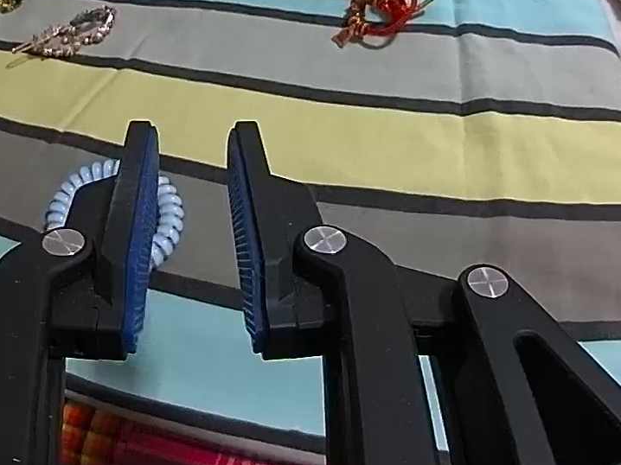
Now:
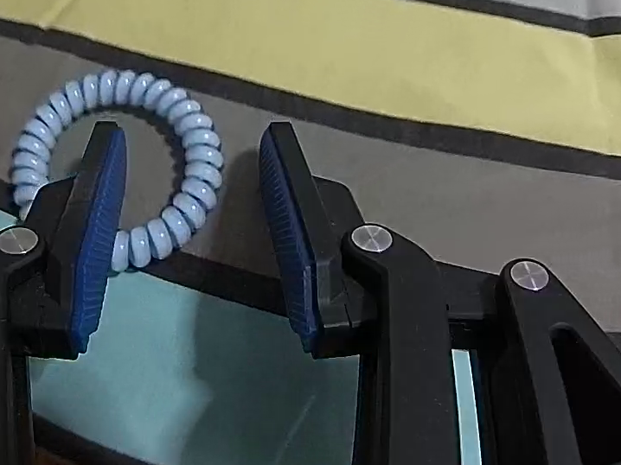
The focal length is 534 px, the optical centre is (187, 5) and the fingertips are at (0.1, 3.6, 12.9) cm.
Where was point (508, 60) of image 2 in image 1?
[392, 140]
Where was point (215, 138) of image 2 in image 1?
[178, 199]
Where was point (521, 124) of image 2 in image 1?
[398, 184]
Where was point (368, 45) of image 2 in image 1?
[287, 136]
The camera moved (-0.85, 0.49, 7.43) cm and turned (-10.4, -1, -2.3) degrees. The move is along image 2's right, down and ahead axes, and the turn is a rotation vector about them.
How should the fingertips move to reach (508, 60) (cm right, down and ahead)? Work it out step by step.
Same point in image 1: (392, 140)
Lens distortion: too large to triangulate
Depth by eye: about 13.8 cm
Right of the camera: about 9.6 cm
Down from the camera: about 1.6 cm
Offset = (right, down, depth) - fingertips = (9.6, 1.6, 13.8) - (0.1, 3.6, 12.9) = (9.5, -2.0, 0.9) cm
Between the fingers? no
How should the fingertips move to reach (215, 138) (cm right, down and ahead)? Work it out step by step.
Same point in image 1: (178, 199)
Lens distortion: too large to triangulate
Depth by eye: about 12.7 cm
Right of the camera = (x - centre x) * depth / focal length = (215 - 187) * 12.7 / 534 = 0.7 cm
Down from the camera = (y - centre y) * depth / focal length = (138 - 5) * 12.7 / 534 = 3.2 cm
Offset = (right, down, depth) - fingertips = (0.7, 3.2, 12.7) - (0.1, 3.6, 12.9) = (0.6, -0.4, -0.2) cm
Between the fingers? yes
